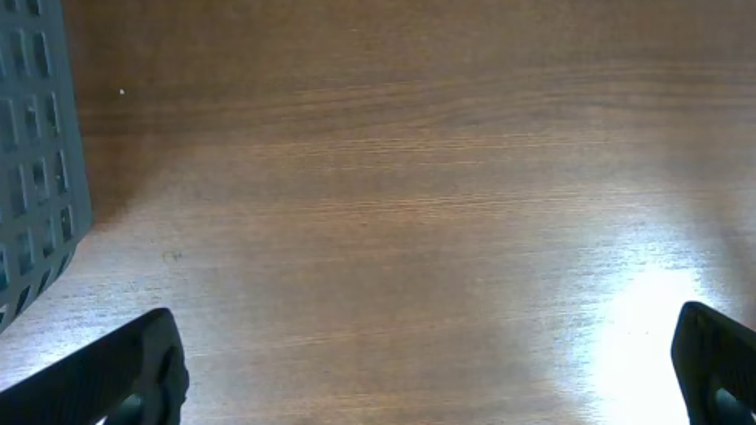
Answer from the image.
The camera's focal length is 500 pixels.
Input: Do I correct left or right to get aligned with the dark slotted basket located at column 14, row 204?
Output: left
Input: How far is it, along the gripper's heading, from the fingertips to the dark slotted basket in centimeters? Roughly is fine.
Output: Looks like 17 cm.
